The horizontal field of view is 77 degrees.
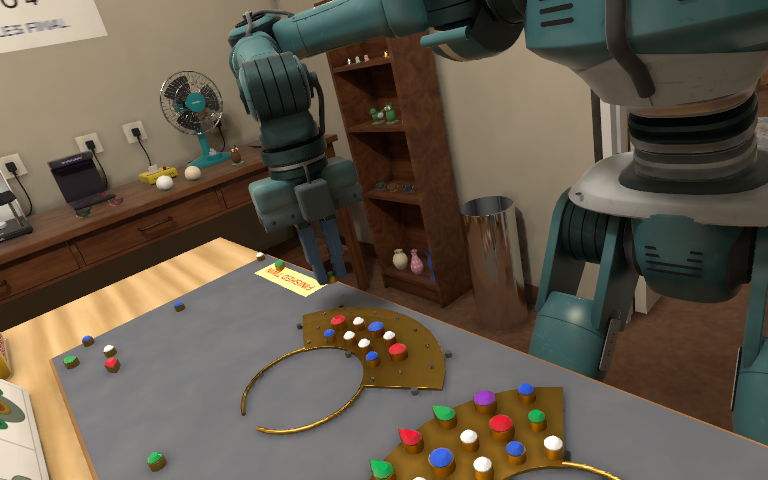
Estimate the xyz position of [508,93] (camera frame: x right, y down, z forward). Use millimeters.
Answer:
(432, -508, 1689)

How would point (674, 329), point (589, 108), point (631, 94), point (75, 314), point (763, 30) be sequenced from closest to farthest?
point (763, 30) → point (631, 94) → point (75, 314) → point (589, 108) → point (674, 329)

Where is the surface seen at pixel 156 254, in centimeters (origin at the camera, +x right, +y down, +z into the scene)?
(-108.2, 6.9, 231.7)

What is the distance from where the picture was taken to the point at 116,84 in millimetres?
2102

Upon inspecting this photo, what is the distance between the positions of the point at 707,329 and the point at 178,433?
1.75 metres

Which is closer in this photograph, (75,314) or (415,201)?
(75,314)

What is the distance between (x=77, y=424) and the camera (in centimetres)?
48.7

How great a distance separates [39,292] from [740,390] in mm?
2370

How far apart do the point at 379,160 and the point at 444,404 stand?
1.92 metres

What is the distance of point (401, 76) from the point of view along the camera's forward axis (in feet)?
5.78

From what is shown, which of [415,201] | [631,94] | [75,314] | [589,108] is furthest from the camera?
[415,201]

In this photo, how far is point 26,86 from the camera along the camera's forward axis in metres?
1.91

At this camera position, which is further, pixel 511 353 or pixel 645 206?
pixel 645 206

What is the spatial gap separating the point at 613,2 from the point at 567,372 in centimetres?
30.3

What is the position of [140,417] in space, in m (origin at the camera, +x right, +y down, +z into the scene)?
(-0.237, 0.173, 0.474)

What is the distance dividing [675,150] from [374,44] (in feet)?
5.53

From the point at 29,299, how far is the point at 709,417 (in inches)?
97.04

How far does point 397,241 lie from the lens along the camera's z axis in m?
2.40

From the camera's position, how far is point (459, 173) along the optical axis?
6.627 ft

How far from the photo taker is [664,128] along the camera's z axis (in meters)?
0.56

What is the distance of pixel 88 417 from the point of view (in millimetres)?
493

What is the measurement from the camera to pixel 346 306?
587 mm

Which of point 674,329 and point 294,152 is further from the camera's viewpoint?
point 674,329
